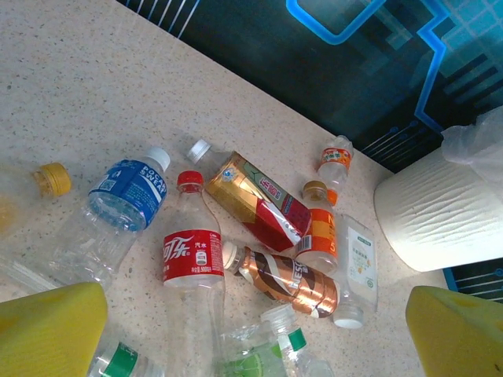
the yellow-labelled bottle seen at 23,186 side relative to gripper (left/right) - left
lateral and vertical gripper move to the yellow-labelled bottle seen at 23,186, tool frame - left: 18.9 cm; down: 3.8 cm
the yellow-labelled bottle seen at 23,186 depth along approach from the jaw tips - 14.9 cm
